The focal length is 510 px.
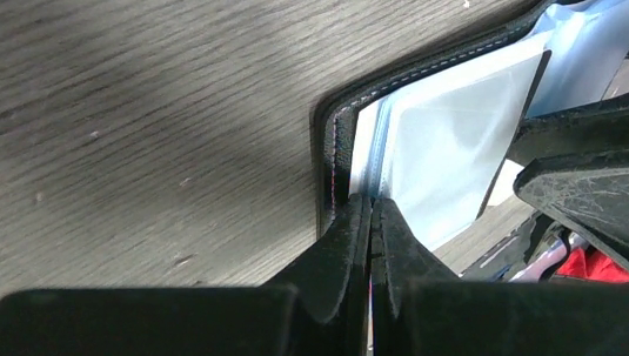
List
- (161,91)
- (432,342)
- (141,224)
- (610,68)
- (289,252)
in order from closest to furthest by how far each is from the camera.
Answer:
1. (432,342)
2. (161,91)
3. (141,224)
4. (289,252)
5. (610,68)

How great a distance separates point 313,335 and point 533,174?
0.126 meters

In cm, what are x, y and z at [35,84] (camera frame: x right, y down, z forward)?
(-3.8, -1.3, 7.3)

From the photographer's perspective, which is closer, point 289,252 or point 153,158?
point 153,158

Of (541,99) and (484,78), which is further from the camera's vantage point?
(541,99)

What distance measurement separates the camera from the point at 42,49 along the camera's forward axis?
0.230 feet

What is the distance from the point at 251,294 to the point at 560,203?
0.478 feet

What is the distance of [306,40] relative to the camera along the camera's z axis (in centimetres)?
9.6

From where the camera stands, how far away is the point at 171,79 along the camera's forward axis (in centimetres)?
8.5

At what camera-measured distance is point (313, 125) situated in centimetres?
11.6

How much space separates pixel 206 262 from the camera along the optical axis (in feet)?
0.423

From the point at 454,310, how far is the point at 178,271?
0.101 meters

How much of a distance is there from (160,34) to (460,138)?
3.98 inches

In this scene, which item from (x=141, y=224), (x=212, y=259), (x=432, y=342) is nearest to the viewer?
(x=432, y=342)

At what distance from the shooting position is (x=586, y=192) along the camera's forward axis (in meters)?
0.150

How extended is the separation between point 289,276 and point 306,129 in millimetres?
40

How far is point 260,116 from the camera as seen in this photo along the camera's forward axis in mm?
104

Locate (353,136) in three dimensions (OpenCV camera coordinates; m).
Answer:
(0.010, -0.010, 0.122)

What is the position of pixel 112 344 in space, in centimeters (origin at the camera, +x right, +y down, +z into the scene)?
(-1.2, 1.0, 3.4)

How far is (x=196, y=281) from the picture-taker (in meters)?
0.133

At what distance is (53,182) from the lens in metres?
0.086

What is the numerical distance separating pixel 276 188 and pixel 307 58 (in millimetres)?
37

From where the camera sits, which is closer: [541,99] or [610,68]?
[541,99]
